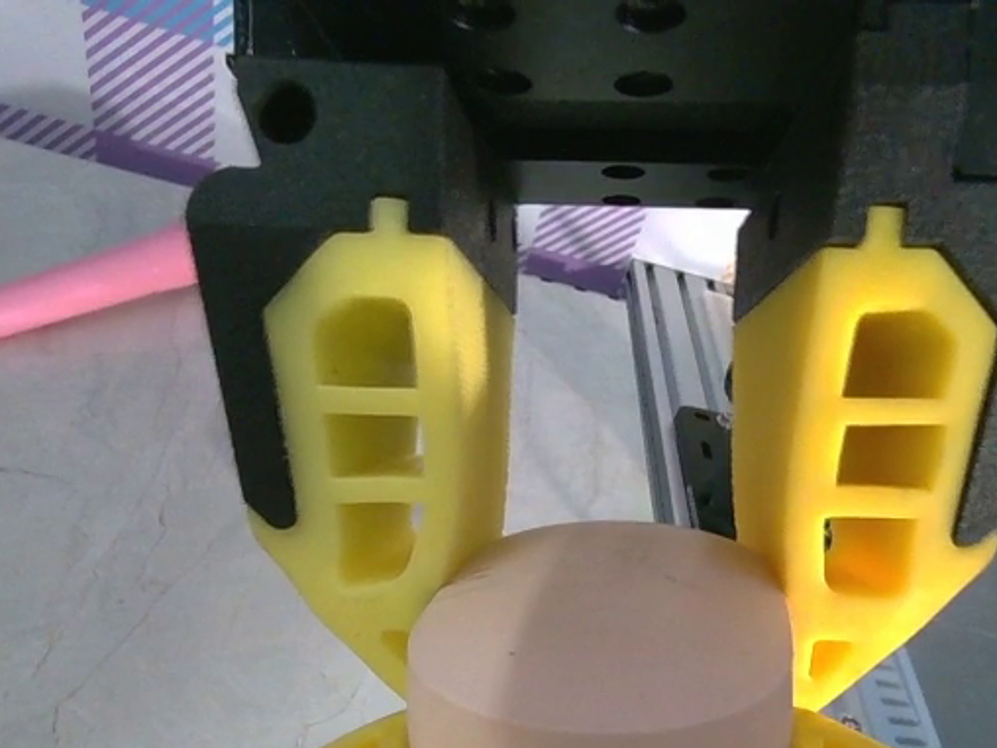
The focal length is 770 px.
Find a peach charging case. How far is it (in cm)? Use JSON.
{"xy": [599, 737], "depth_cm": 6.4}
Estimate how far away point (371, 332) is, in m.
0.087
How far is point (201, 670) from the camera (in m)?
0.303
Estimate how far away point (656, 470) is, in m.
0.484
